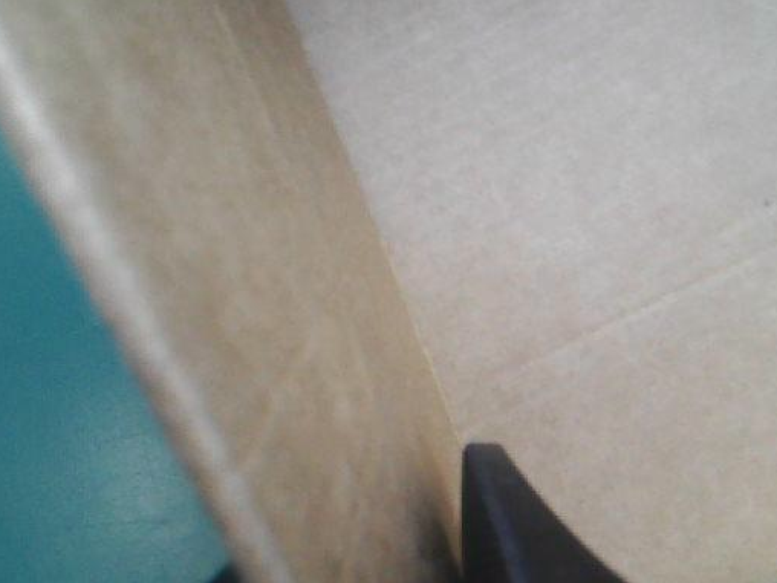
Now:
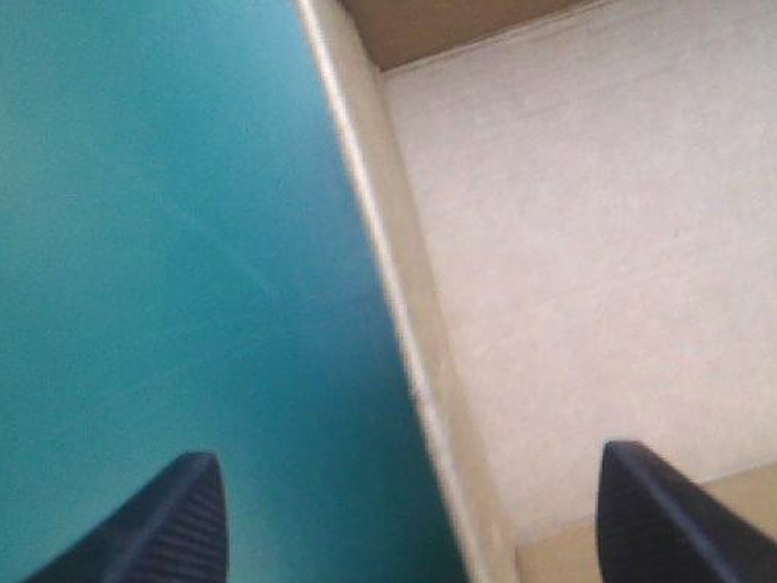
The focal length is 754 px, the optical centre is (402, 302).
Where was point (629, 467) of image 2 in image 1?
on the gripper
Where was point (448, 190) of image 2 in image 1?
[439, 108]
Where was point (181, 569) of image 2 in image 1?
on the gripper
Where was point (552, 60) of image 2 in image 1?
out of view
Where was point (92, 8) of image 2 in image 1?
out of view
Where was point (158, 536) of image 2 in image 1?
on the gripper
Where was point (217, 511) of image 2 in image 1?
on the gripper
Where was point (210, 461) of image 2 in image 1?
on the gripper
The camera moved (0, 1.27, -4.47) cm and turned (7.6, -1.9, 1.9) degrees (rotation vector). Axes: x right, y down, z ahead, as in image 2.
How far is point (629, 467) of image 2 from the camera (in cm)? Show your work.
Match in image 1: it moves with the camera, so can't triangulate
Depth ≈ 10.4 cm
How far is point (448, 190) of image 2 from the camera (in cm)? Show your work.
Match in image 1: (439, 108)
Lens distortion: small
Corrected for the turn = (439, 108) rotated by (-7.6, 1.9, -1.9) degrees = (458, 210)
Parallax in y = 210 - 190 = 20 px
Pixels from centre = 210 - 302 = -92 px
Depth = (focal length × move down - pixels from centre × move ahead) / parallax = (754 × 1.27 - (-92) × (-4.47)) / 20 = (957.58 - 411.24) / 20 = 546.34 / 20 = 27.3 cm
